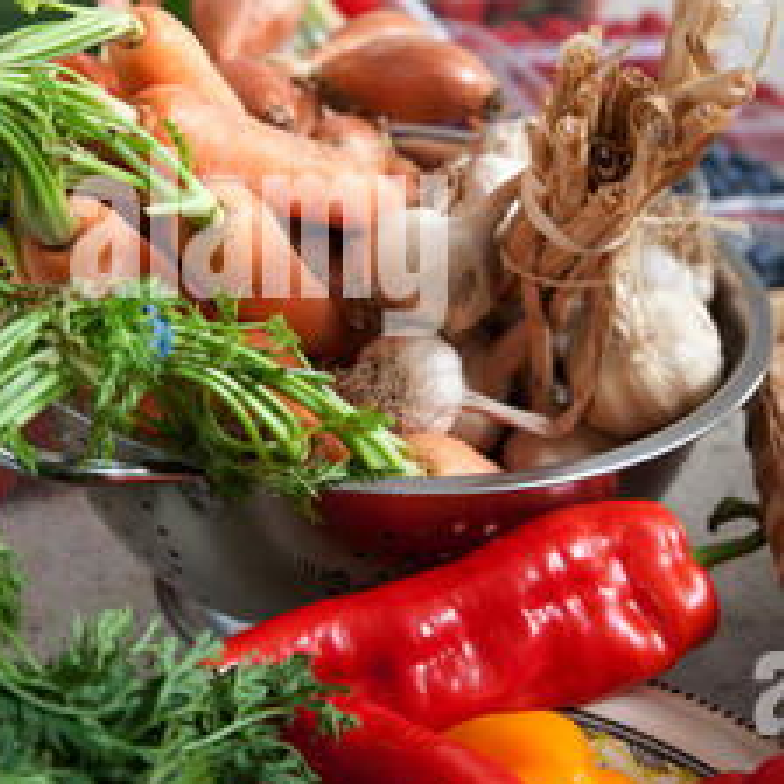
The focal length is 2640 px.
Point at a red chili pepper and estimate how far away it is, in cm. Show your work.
Location: (512, 617)
Endpoints: (225, 659), (708, 579)
Size in the image = √((708 − 225)² + (659 − 579)²) = 490 px
Physical size ≈ 16.6 cm
Depth = focal length × physical size / size in the image = 2640 × 16.6 / 490 = 89.4 cm
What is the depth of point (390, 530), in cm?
91.0
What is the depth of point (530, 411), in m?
0.955
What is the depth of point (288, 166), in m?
0.978
